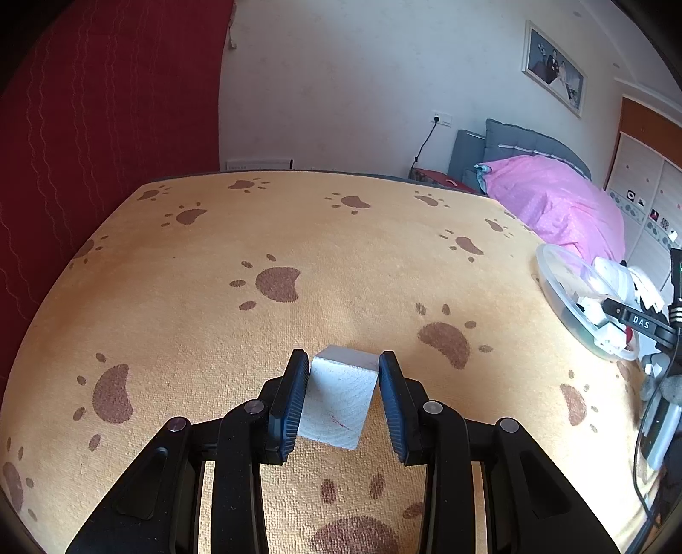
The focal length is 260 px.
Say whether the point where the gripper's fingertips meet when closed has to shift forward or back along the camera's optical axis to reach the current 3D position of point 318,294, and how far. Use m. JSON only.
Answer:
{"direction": "forward", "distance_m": 0.073}

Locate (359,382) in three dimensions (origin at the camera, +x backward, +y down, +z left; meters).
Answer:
(-0.108, 0.040, -0.007)

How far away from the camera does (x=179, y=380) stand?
131 mm

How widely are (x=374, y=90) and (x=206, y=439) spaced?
1.688 m

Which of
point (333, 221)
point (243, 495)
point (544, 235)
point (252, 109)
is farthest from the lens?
point (252, 109)

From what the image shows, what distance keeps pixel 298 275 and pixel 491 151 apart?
70.07 inches

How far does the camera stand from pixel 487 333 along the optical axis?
0.197 metres

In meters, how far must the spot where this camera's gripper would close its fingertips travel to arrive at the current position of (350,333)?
0.050

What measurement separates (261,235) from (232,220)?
0.051 metres

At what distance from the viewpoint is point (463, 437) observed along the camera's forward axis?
0.061m

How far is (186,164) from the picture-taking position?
69.1cm

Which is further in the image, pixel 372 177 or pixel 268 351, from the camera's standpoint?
pixel 372 177

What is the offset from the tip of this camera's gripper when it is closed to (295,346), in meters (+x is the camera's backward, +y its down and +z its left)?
(-0.034, 0.002, 0.030)

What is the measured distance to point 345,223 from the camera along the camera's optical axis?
295 millimetres

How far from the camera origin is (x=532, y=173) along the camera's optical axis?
1.167m

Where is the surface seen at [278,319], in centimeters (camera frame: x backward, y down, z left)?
(-17.9, 2.1, 4.4)

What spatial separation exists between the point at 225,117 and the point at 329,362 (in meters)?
1.569

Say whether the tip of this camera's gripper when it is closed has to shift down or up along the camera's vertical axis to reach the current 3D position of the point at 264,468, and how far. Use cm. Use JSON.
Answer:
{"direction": "down", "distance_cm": 5.4}

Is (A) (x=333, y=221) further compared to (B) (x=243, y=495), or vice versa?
(A) (x=333, y=221)

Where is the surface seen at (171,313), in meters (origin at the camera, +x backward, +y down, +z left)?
(-0.166, 0.017, 0.127)

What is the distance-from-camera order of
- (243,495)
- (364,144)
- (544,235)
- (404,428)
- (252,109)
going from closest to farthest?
(243,495), (404,428), (544,235), (252,109), (364,144)

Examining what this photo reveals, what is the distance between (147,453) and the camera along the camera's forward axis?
0.048 m

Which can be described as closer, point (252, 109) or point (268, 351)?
point (268, 351)

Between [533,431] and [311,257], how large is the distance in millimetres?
236

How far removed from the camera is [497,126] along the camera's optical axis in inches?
48.94

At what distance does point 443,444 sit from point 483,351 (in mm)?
149

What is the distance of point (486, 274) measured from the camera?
10.44 inches
